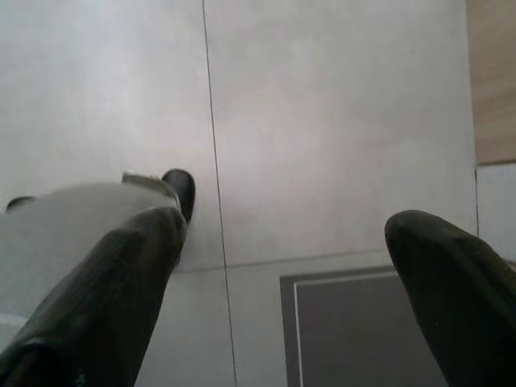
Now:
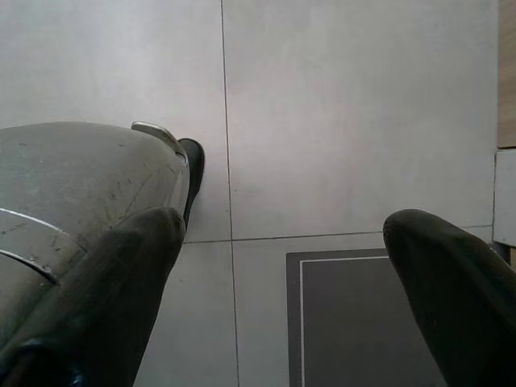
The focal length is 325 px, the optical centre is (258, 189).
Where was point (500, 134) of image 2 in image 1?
[478, 151]
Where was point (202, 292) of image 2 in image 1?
[198, 320]
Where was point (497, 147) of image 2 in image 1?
[477, 163]
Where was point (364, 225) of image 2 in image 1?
[355, 245]
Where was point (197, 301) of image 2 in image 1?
[193, 329]
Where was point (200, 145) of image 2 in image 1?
[190, 175]
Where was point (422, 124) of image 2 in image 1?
[404, 145]
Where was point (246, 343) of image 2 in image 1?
[244, 369]
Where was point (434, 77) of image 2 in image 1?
[413, 100]
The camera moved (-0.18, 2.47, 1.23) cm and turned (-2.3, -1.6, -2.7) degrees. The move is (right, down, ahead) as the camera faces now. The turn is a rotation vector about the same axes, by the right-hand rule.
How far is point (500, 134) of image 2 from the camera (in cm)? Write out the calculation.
In image 1: (478, 151)
Lens distortion: small
Without the rotation = (478, 151) rotated by (2.3, 1.6, 2.7) degrees = (495, 148)
Shift in y = 148 - 134 = 14 px
Pixels from centre = 148 - 189 = -41 px
Depth = (focal length × move down - pixels from centre × move ahead) / shift = (325 × 2.47 - (-41) × 1.23) / 14 = (802.75 - (-50.43)) / 14 = 853.18 / 14 = 60.9 cm
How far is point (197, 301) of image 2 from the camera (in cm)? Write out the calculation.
In image 1: (193, 329)
Lens distortion: small
Without the rotation = (193, 329) rotated by (2.3, 1.6, 2.7) degrees = (197, 310)
Shift in y = 310 - 301 = 9 px, too small to triangulate
Depth by eye ≈ 62.9 cm
